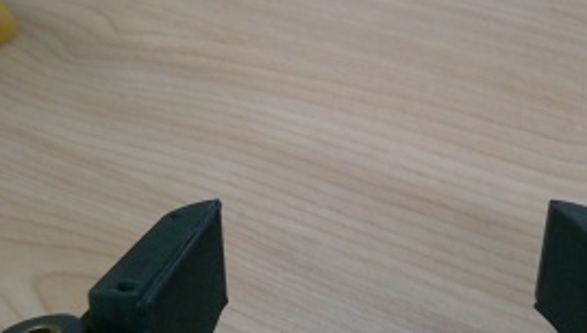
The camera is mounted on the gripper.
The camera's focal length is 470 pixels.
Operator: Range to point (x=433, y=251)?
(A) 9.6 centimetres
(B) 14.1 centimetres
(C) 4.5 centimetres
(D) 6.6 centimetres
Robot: B
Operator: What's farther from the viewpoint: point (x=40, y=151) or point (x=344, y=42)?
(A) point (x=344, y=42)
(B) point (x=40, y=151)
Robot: A
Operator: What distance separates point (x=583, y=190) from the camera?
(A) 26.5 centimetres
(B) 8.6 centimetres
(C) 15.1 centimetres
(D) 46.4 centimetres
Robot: C
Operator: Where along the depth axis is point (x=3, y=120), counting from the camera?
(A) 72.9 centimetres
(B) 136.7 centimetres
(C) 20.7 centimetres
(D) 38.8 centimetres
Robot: C
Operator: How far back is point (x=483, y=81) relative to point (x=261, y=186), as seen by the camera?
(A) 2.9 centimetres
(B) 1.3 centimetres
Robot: A
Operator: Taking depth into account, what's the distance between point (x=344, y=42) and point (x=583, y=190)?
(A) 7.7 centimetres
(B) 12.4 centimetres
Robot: B
